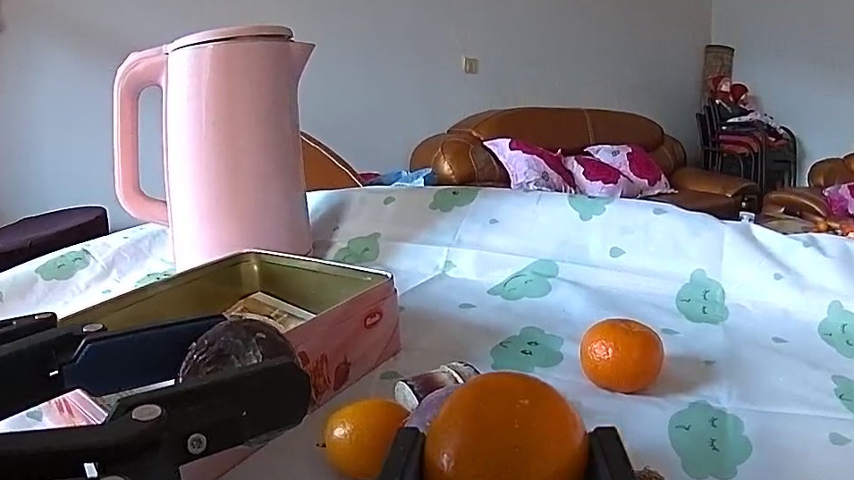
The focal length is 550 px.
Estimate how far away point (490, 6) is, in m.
2.901
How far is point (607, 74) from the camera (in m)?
3.591
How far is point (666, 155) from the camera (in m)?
3.621
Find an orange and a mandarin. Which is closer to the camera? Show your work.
Orange: pixel (504, 463), depth ≈ 10.1 cm
Mandarin: pixel (621, 354), depth ≈ 29.1 cm
Comparison: 10.1 < 29.1
Closer to the camera: orange
